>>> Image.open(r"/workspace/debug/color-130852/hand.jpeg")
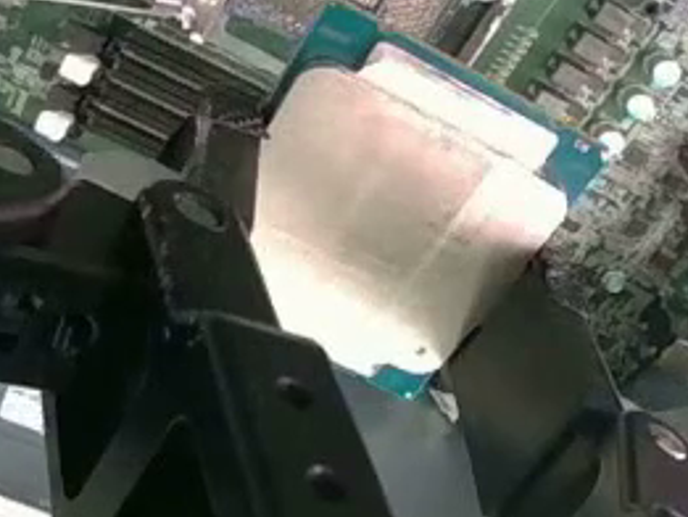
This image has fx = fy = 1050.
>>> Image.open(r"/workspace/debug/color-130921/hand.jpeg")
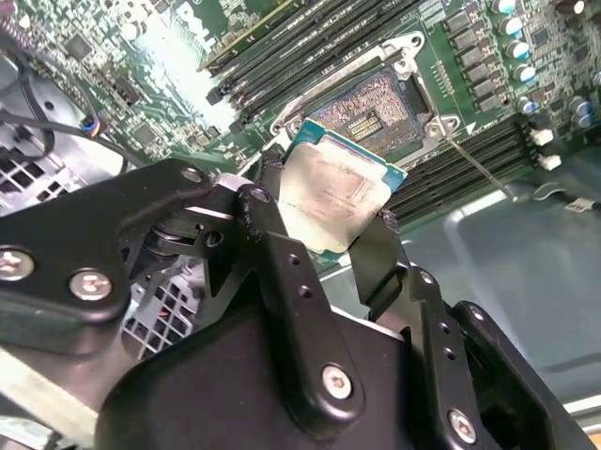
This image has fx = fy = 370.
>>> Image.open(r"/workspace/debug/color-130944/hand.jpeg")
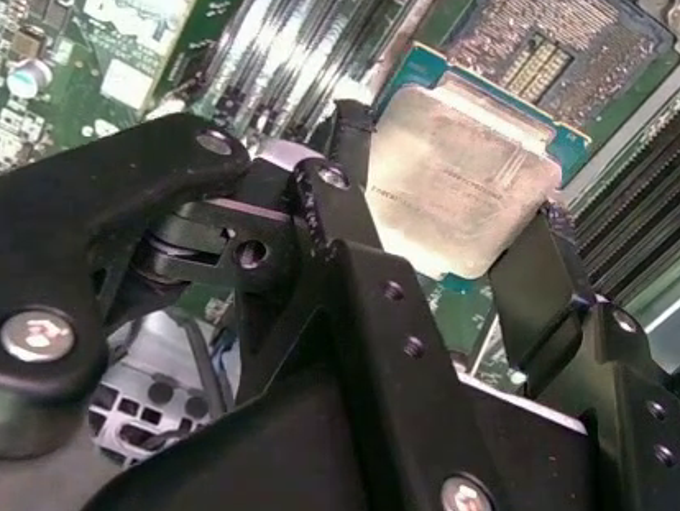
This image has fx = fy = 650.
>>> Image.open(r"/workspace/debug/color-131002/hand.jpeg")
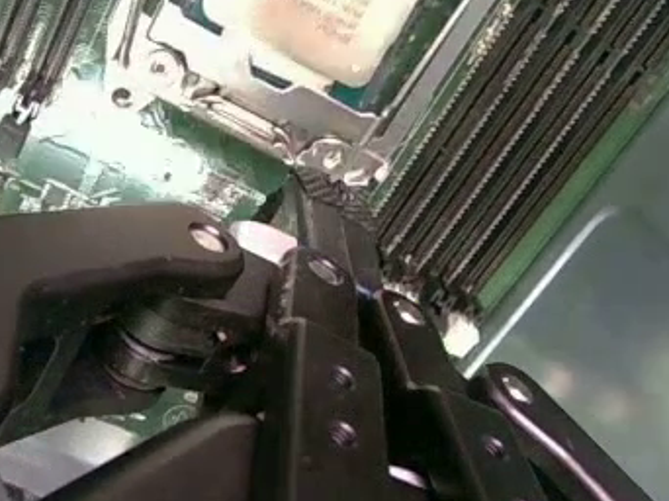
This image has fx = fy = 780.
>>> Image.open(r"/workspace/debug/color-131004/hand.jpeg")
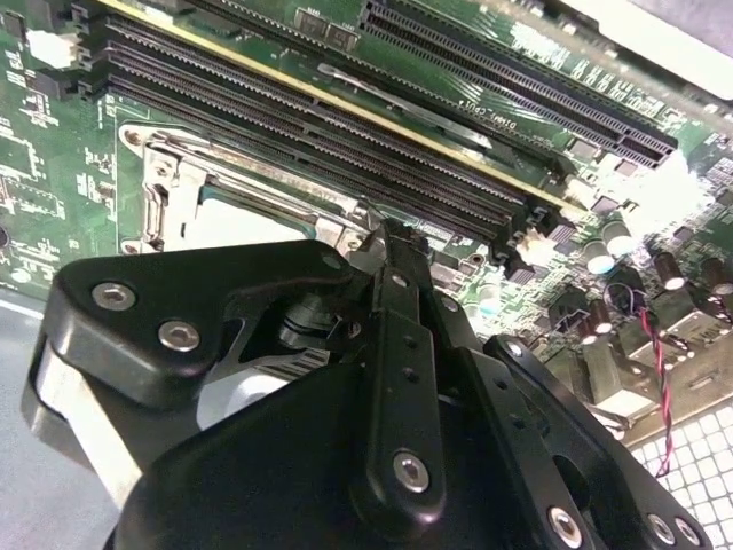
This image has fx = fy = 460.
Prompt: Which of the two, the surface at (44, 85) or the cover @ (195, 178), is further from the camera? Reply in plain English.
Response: That would be the cover @ (195, 178).

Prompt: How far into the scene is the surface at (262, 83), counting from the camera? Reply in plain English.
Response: That's 13.0 cm.

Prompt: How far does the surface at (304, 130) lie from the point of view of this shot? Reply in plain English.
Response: I'd say 13.9 cm.

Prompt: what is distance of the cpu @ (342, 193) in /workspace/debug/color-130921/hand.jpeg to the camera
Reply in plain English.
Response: Estimated at 14.2 cm.

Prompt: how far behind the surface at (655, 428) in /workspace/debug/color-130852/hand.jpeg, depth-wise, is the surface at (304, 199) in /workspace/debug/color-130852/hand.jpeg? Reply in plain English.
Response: It's 2.3 cm farther away.

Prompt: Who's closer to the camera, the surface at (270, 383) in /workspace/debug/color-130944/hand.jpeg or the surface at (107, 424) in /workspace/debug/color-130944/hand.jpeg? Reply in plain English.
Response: The nearer one is the surface at (270, 383) in /workspace/debug/color-130944/hand.jpeg.

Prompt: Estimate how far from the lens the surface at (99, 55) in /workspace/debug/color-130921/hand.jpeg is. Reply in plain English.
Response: Looks like 21.3 cm.

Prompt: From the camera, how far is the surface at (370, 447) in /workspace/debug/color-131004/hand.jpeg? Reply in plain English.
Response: Somewhere near 6.4 cm.

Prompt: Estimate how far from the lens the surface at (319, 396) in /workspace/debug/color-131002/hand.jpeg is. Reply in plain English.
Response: It's about 8.7 cm away.

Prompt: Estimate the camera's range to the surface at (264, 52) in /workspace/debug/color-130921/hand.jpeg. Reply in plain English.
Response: The depth is 20.7 cm.

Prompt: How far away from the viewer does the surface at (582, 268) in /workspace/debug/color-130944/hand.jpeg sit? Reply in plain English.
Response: That's 13.0 cm.

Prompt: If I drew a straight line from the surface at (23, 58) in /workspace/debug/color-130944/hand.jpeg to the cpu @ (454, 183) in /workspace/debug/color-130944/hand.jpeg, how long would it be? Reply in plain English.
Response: Around 13.1 cm, point to point.

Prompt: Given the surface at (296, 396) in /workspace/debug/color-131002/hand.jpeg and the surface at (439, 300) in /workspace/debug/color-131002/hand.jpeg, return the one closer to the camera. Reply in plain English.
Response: Closer: the surface at (296, 396) in /workspace/debug/color-131002/hand.jpeg

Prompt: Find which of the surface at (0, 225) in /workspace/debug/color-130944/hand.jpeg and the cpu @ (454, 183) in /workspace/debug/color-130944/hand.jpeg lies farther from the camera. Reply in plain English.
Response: the cpu @ (454, 183) in /workspace/debug/color-130944/hand.jpeg

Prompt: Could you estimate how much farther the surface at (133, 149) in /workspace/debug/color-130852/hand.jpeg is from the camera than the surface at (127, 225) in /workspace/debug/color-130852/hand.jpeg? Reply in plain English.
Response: The surface at (133, 149) in /workspace/debug/color-130852/hand.jpeg sits 21.4 cm further back.

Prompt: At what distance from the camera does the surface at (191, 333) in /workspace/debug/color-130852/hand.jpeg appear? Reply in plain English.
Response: Roughly 9.0 cm.

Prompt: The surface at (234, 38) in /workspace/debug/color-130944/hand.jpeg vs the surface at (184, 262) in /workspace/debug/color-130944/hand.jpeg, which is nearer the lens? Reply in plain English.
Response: It looks like the surface at (184, 262) in /workspace/debug/color-130944/hand.jpeg is nearer.

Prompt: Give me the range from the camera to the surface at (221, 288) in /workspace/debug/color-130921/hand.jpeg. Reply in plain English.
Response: Its depth is about 10.3 cm.

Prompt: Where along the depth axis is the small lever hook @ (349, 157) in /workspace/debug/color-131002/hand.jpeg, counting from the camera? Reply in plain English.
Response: Roughly 19.5 cm from the viewpoint.

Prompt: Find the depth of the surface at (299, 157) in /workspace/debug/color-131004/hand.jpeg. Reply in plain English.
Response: About 14.5 cm from the camera.

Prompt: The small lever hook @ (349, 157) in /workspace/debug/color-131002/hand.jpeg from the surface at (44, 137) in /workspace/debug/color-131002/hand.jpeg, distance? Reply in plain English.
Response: Looks like 7.6 cm.

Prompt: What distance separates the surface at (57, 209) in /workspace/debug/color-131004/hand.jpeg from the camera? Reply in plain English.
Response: It's roughly 17.9 cm from the lens.

